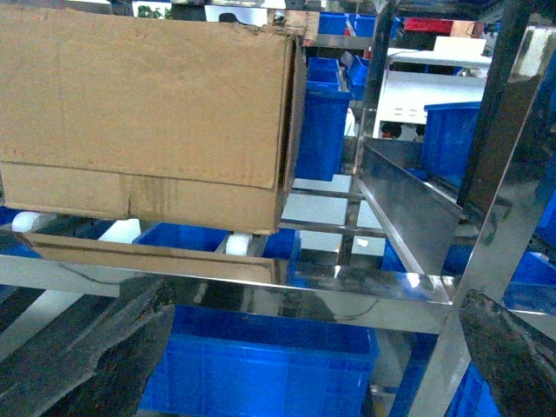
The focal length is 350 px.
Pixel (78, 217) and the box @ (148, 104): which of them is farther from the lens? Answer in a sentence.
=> Of the pair pixel (78, 217) and the box @ (148, 104), the one farther out is pixel (78, 217).
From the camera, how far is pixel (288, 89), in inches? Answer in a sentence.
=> Along the camera's viewing axis, pixel (288, 89) is 13.0 in out.
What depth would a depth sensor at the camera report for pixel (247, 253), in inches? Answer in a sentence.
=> The camera sees pixel (247, 253) at a depth of 13.9 in.
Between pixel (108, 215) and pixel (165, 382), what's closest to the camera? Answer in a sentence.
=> Comparing how far pixel (108, 215) and pixel (165, 382) are from the camera, the nearer is pixel (108, 215).
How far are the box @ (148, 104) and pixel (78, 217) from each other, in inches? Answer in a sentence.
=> The 3D distance between the box @ (148, 104) and pixel (78, 217) comes to 7.3 in.
